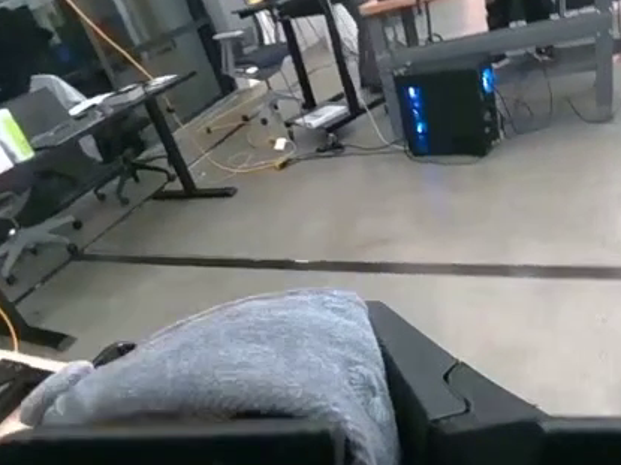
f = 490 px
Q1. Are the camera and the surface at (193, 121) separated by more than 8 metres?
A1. no

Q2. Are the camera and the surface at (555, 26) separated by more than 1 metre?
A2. yes

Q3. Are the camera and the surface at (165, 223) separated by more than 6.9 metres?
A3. no

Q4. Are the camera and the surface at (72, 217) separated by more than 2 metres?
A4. yes

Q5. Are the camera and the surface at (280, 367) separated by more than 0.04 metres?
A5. yes

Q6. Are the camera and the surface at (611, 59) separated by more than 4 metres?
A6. no

